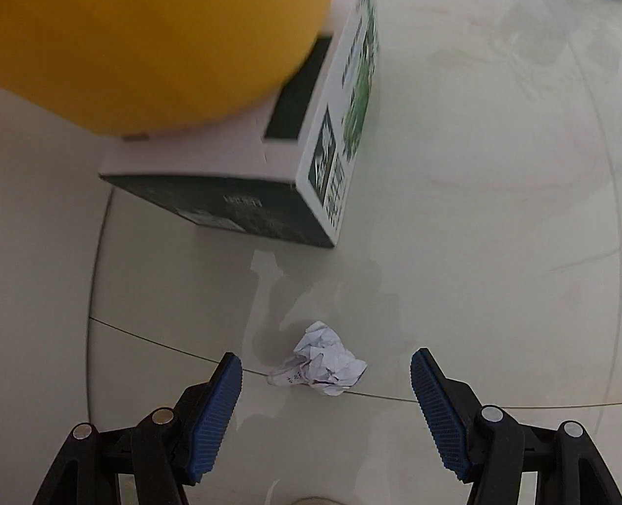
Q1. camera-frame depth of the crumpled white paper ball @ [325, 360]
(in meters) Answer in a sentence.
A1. The crumpled white paper ball @ [325, 360] appears at a camera distance of 0.231 m.

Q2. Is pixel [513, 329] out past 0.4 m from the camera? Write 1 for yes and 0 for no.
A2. 0

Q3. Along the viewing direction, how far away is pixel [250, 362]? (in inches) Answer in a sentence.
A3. Looking through the camera, pixel [250, 362] is about 9.7 in away.

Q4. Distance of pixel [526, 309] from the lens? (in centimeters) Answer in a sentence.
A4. From the viewpoint of this photo, pixel [526, 309] is 20.4 cm away.

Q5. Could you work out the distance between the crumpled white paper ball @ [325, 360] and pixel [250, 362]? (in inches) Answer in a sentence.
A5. The distance of the crumpled white paper ball @ [325, 360] from pixel [250, 362] is about 2.6 in.

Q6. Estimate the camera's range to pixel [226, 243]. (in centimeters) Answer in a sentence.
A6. The depth of pixel [226, 243] is 27.1 cm.

